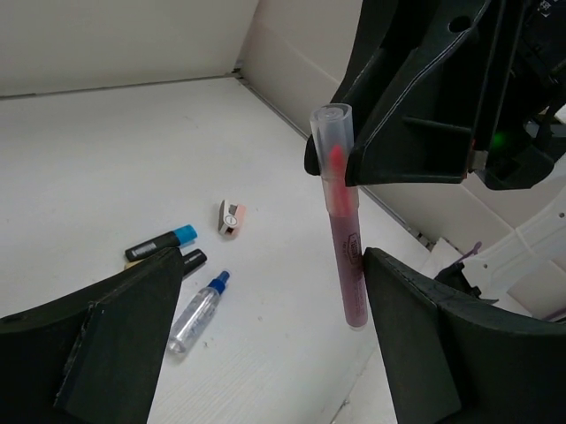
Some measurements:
L/R of the pink-ended marker w.r.t. gripper: right
gripper lateral delta to the blue cap @ column 186, row 233: 14.2 cm left
viewer distance to the pink-ended marker: 10.6 cm
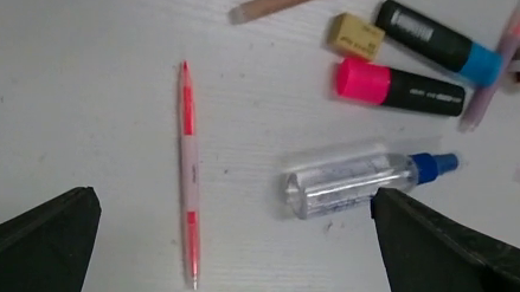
L/R of the pink-cored pen @ column 191, row 170 w.r.t. gripper: left
viewer distance to the pink-cored pen @ column 191, row 170: 29.3 cm
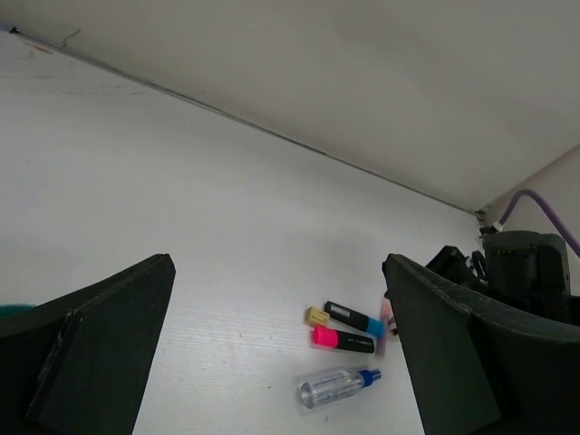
L/R of the beige eraser w.r.t. gripper: right
viewer distance to the beige eraser: 52.0 cm
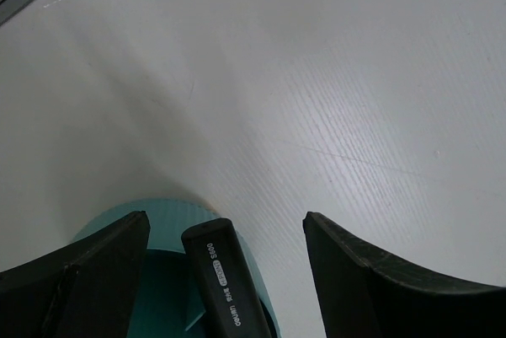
viewer distance to the marker: 15.4 cm
